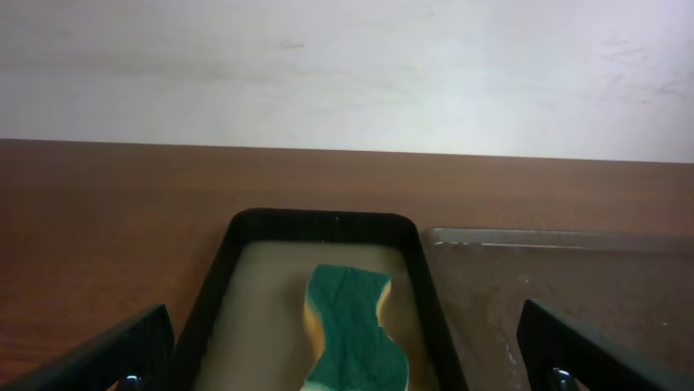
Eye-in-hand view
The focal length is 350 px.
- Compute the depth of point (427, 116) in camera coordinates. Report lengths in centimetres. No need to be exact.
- 61 cm
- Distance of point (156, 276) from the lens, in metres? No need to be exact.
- 0.34 m
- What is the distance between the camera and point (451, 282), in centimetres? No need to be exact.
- 35 cm
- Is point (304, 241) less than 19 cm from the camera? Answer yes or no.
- no
